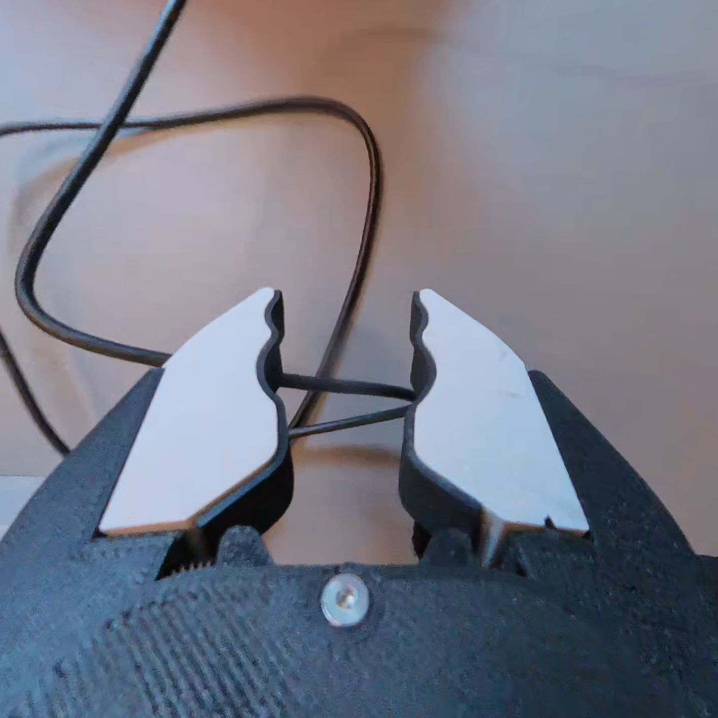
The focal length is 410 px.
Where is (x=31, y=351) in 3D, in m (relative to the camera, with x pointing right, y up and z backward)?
(-0.165, 0.005, -0.200)

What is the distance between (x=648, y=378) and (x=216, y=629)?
207 mm

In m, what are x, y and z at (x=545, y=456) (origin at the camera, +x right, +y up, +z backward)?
(0.033, -0.017, -0.076)

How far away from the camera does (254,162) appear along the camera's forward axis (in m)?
0.18

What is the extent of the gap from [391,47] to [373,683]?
21.0 cm

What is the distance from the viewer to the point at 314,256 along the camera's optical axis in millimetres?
186

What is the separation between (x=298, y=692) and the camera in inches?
1.81

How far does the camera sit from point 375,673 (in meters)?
0.05

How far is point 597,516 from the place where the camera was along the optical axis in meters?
0.07

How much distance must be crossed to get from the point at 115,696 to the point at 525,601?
1.84 inches

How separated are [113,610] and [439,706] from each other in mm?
39

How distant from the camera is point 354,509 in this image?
0.21 metres

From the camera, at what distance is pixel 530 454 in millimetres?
76

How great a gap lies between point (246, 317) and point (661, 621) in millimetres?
98

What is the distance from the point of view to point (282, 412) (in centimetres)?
8.2

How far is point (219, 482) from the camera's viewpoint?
0.07 metres

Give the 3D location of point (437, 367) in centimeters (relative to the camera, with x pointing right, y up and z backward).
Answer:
(1.8, -0.1, -9.5)
